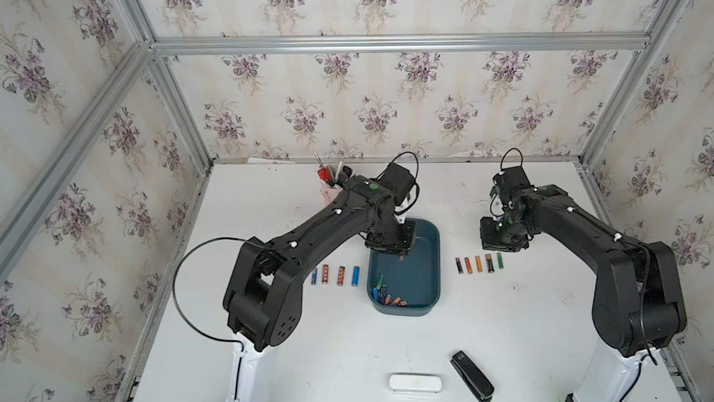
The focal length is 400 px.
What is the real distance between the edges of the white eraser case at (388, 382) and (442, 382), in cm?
10.7
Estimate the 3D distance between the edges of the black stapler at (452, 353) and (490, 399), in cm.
10.8
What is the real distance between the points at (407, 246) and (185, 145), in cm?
76.7
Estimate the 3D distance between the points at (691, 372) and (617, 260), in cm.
62.0
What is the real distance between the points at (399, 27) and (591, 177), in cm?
76.0
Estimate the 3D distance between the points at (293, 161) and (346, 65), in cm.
35.7
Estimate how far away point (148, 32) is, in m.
0.921
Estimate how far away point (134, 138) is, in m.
0.935
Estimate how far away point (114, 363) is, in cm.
85.0
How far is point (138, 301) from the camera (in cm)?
94.0
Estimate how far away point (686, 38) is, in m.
0.900
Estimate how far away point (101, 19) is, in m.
0.819
